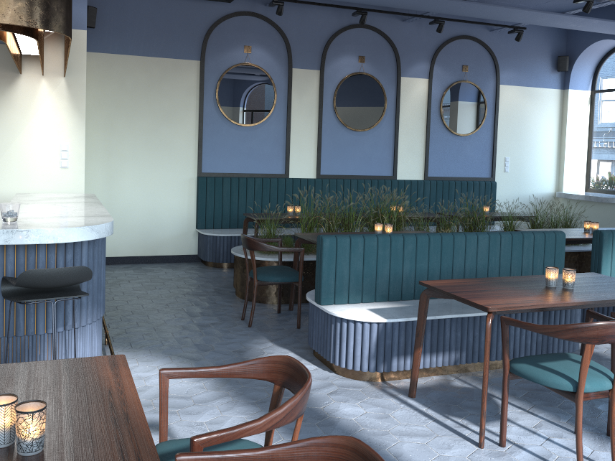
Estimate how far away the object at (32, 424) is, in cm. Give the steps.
Edge pixels: (30, 400), (30, 455)
True size ≈ 14.4 cm
Apparent size = 455 - 400 = 55 px
Focal length ≈ 640 px
Depth = focal length * true size / apparent size = 640 * 14.4 / 55 = 167.6 cm
